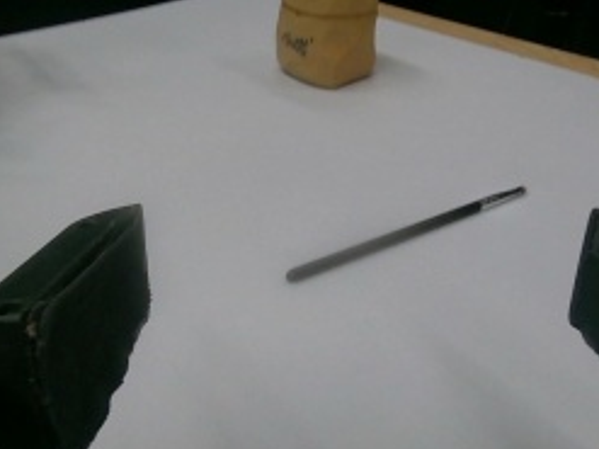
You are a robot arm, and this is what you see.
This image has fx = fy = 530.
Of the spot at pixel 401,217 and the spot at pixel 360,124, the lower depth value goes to the spot at pixel 401,217.
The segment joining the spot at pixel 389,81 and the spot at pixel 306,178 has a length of 16.3 cm.
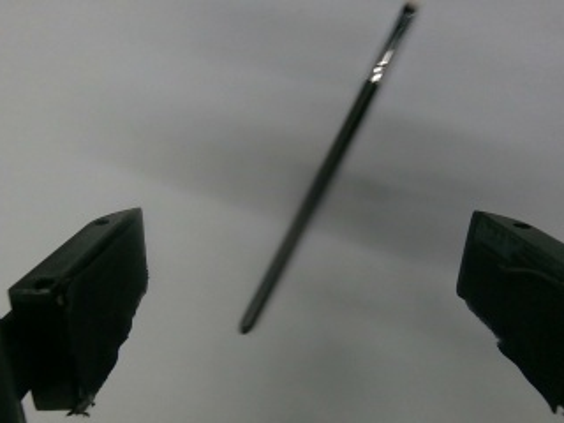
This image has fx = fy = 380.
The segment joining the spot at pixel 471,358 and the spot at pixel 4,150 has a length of 22.9 cm.
